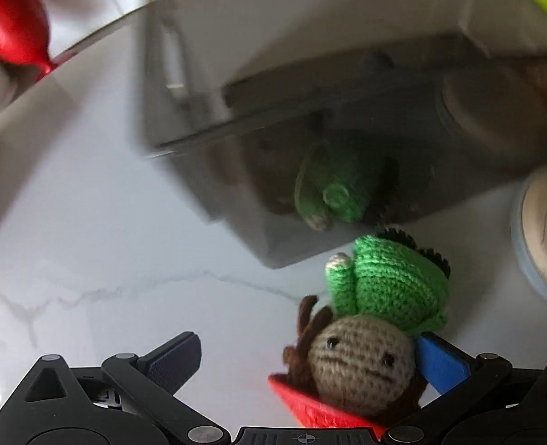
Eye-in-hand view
sensor-to-white counter at x=122, y=249 distance: 20.8 centimeters
the spot at x=98, y=78 depth from viewpoint: 29.1 centimeters
